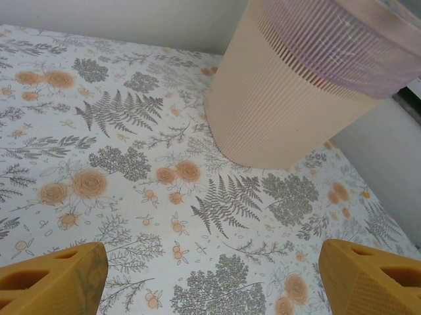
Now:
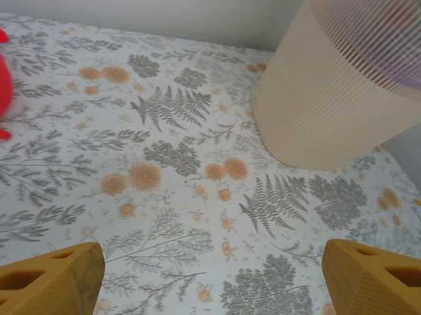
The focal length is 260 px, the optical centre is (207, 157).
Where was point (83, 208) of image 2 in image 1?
[18, 221]
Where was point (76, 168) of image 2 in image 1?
[10, 178]
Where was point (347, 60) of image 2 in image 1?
[284, 61]
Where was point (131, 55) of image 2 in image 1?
[76, 59]
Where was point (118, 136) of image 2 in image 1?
[61, 143]
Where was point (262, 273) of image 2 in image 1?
[215, 274]
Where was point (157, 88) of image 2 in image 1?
[105, 92]
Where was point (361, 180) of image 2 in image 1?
[313, 177]
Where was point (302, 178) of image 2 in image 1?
[256, 178]
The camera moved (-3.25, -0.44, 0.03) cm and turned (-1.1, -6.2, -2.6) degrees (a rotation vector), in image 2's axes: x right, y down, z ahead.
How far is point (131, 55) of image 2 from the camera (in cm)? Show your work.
Match in image 1: (76, 59)
Lens distortion: small
Without the rotation = (76, 59) rotated by (1.1, 6.2, 2.6) degrees = (113, 53)
Disparity in x = 113 - 131 = -18 px
Pixels from centre = 113 - 207 = -94 px
Depth = (focal length * move right - pixels from centre * move ahead) / disparity = (260 * (-3.25) - (-94) * 0.03) / (-18) = (-845 - (-2.82)) / (-18) = -842.18 / (-18) = 46.8 cm
